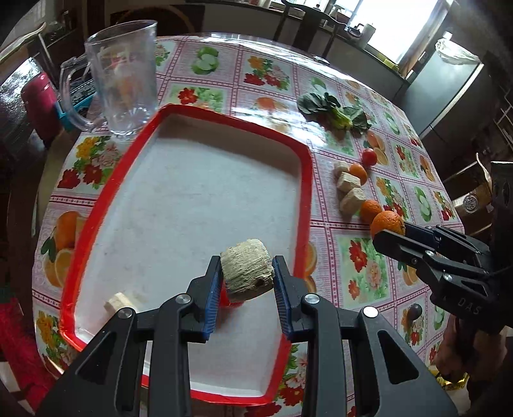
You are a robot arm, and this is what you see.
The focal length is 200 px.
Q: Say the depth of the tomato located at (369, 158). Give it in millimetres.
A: About 302 mm
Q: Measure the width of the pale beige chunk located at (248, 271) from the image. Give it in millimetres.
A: About 26 mm
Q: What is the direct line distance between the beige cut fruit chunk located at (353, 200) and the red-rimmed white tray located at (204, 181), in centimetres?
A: About 18.8 cm
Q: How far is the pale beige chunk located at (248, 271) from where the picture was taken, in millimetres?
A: About 99 mm
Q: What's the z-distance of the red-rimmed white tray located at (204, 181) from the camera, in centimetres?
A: About 21.8 cm
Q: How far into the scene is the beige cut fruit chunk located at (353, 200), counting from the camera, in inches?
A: About 9.1 in
